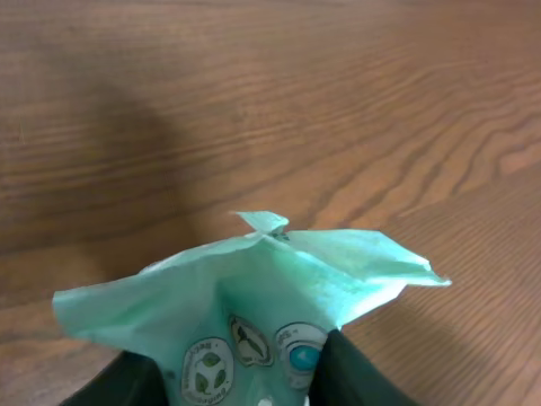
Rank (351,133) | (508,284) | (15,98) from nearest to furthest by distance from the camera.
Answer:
(15,98) < (351,133) < (508,284)

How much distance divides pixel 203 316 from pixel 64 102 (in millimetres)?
173

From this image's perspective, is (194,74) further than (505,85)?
No

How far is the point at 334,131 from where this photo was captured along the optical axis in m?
0.277

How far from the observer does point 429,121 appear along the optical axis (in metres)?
0.335

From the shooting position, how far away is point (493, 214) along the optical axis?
13.31 inches

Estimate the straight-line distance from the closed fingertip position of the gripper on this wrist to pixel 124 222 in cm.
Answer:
11.7

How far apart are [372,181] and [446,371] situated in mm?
142

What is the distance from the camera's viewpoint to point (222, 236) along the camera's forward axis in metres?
0.211

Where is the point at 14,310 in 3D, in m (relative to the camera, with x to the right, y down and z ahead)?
(-0.115, 0.048, 0.154)

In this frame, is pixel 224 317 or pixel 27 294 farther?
pixel 27 294

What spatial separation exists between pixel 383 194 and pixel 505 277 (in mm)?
136

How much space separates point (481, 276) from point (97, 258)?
28.9 cm

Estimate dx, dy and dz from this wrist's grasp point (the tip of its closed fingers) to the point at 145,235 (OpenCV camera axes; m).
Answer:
(-0.057, -0.017, 0.096)

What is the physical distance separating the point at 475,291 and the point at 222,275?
28.5cm

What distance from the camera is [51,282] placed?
164 mm

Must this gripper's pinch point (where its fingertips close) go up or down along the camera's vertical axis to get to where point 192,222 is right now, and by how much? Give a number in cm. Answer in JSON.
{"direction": "up", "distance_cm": 2.3}

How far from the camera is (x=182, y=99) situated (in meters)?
0.224

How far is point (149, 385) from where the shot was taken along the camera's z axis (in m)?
0.061

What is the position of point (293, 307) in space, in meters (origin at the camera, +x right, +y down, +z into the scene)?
(0.004, 0.020, 0.072)

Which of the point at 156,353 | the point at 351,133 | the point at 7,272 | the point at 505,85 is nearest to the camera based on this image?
the point at 156,353

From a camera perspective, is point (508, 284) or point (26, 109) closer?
point (26, 109)

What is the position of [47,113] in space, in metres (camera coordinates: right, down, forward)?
(-0.118, -0.048, 0.184)

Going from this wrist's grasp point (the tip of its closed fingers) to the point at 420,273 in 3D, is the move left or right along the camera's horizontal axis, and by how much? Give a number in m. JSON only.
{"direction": "right", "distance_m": 0.043}

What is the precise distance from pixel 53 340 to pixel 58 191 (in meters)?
0.072

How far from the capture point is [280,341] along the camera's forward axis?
0.235 ft

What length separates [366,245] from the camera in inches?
3.32
